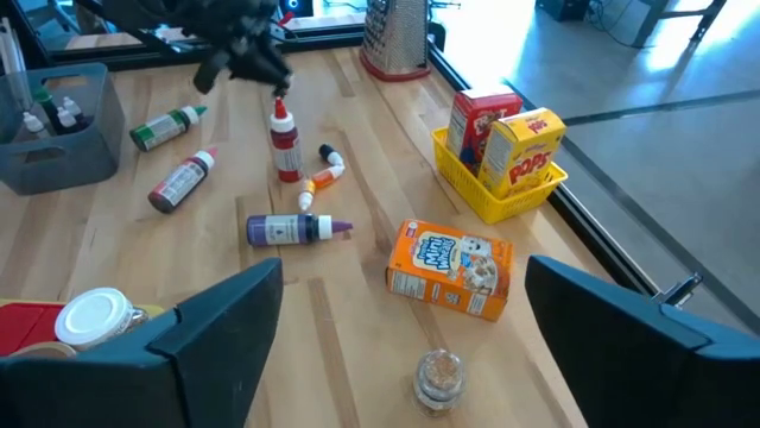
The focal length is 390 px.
### How far is the white cap at <93, 319> displaced vertically from the end effector's aim, in the end effector frame?
11.2 cm down

### In a straight line, how far is the orange cereal box at <449, 263> from the fingertips?
29.4 cm

### What's the lateral misalignment of the white cap at <93, 319> relative to the jaws?
21.3 cm to the left

### Compute the distance along the gripper's forward axis from the finger tips to the white cap at <93, 319>.
13.1 cm

### Tell me if the yellow basket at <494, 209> is further right than the fingers. Answer yes or no.
yes

### If we only count the gripper's forward direction, how far is the yellow basket from the fingertips?
33.7 cm

